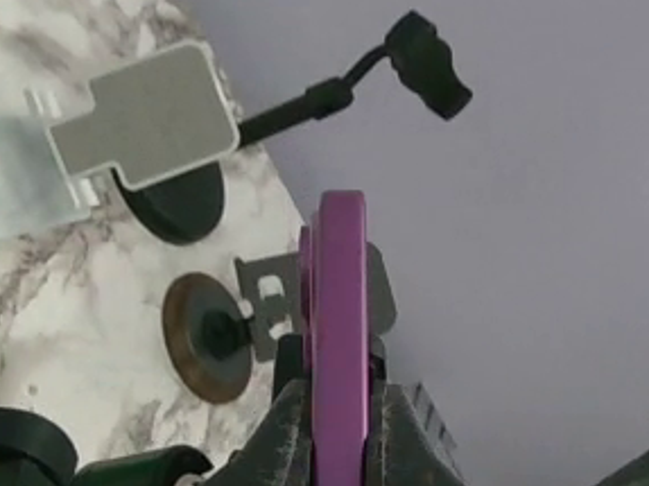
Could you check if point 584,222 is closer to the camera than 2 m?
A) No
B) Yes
B)
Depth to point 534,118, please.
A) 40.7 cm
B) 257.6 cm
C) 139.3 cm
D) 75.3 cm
D)
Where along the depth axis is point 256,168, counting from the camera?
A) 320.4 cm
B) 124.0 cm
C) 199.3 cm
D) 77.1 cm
D)
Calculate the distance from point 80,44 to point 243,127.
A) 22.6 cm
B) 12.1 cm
B)
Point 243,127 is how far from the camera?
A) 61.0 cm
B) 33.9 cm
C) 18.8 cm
A)
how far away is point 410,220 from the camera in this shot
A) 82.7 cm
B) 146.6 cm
A)
